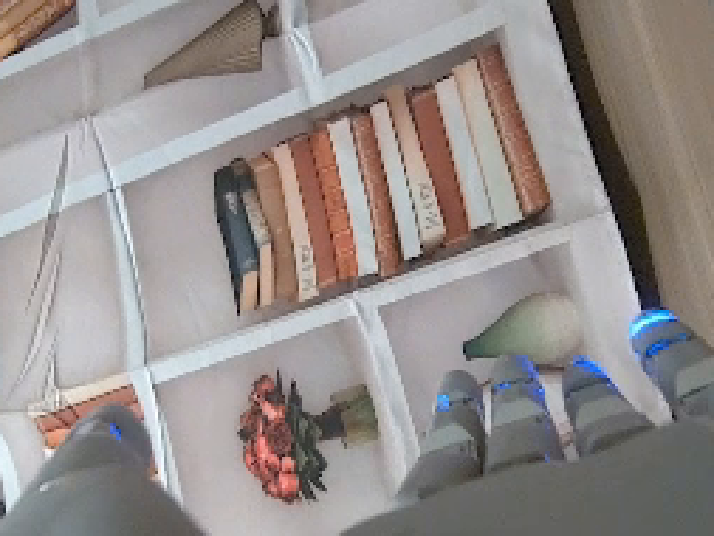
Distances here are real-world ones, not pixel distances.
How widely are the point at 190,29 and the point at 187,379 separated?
11.43 inches

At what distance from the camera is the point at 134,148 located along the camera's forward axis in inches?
22.00

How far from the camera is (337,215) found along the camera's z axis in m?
0.503

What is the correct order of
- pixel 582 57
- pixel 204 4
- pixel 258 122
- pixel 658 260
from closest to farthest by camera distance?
pixel 658 260 → pixel 582 57 → pixel 258 122 → pixel 204 4

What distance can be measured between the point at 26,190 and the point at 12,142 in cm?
4.7

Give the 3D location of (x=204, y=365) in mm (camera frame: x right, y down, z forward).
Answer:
(-125, 74, 506)

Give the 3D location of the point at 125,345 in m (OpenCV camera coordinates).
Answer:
(-0.198, 0.062, 0.529)

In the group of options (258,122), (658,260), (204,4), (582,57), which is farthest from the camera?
(204,4)

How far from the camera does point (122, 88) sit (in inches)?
22.63

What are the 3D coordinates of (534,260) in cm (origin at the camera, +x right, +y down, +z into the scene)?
(12.6, -0.3, 44.8)

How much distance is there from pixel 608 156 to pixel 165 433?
0.401 m

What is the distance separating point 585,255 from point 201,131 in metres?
0.328

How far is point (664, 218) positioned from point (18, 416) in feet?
1.740

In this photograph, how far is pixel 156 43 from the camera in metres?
0.582

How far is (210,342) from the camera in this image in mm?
508

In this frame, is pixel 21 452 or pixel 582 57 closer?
pixel 582 57

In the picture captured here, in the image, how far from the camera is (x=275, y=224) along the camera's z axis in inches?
20.39

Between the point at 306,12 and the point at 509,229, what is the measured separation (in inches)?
9.56

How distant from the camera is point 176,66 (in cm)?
56.4

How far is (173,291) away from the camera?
0.530 meters

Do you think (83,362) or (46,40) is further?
(46,40)

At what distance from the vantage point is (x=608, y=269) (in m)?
0.432
